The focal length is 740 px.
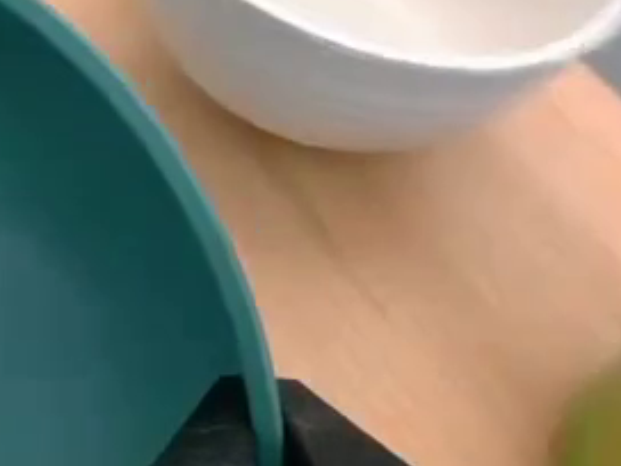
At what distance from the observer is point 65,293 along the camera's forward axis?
0.12 m

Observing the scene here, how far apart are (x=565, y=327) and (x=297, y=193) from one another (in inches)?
3.79

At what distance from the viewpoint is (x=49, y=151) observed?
0.370 feet

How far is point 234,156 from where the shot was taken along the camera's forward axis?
252 millimetres

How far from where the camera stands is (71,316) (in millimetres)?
122

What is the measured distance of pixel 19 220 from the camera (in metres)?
0.12

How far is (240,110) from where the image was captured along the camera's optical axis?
0.21 metres

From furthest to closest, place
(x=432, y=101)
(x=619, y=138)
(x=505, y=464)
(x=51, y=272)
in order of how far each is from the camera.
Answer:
(x=619, y=138)
(x=505, y=464)
(x=432, y=101)
(x=51, y=272)

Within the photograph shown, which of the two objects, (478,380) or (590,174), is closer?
(478,380)

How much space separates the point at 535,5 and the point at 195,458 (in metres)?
0.21

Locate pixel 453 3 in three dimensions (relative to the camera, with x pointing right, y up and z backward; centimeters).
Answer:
(4.8, 8.0, -27.5)

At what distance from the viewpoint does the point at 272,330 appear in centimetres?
22.0

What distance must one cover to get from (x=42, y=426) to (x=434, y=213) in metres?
0.17

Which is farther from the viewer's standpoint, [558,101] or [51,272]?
[558,101]

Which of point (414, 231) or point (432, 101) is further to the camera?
point (414, 231)

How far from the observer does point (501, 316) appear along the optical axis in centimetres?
24.7

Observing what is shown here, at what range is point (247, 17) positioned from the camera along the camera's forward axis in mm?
167

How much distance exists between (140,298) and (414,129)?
10.7 cm

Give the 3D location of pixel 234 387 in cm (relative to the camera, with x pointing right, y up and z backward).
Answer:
(-1.0, -2.1, -9.8)

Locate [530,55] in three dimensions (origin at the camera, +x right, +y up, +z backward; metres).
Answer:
(0.049, 0.040, -0.181)

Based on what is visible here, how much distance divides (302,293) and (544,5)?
0.11 meters

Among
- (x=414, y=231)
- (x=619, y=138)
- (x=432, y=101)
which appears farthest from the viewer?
(x=619, y=138)

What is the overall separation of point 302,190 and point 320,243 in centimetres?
2.1
